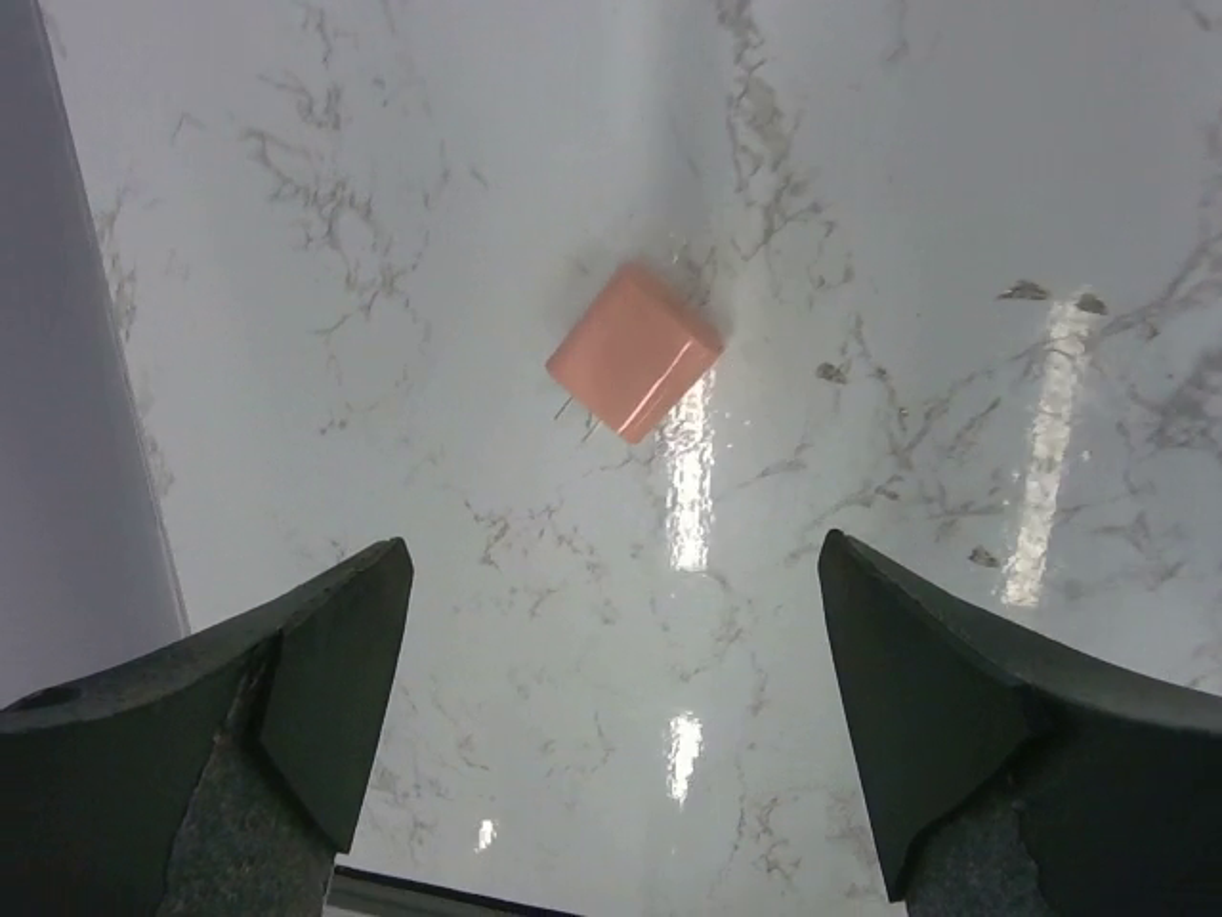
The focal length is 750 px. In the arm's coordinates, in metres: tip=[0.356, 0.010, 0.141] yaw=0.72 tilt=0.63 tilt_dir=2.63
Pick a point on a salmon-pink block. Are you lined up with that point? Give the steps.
Salmon-pink block: at (638, 348)
Where the gripper would land, going straight down: (701, 413)
Gap right in the image ≈ -0.017 m
Gap up in the image ≈ 0.027 m
Image right, in the arm's axes = (cos(yaw), sin(yaw)) = (cos(0.72), sin(0.72)) = (0.752, 0.659)
Image up, in the arm's axes = (-sin(yaw), cos(yaw)) = (-0.659, 0.752)
Move = gap right * image right + gap up * image up = -0.017 * (0.752, 0.659) + 0.027 * (-0.659, 0.752) = (-0.031, 0.009) m
Goal = tip + move = (0.356, 0.010) + (-0.031, 0.009) = (0.325, 0.019) m
Length of the move = sqrt((-0.031)^2 + 0.009^2) = 0.032 m
Lined up (within 0.02 m)? 0.032 >= 0.02, so no
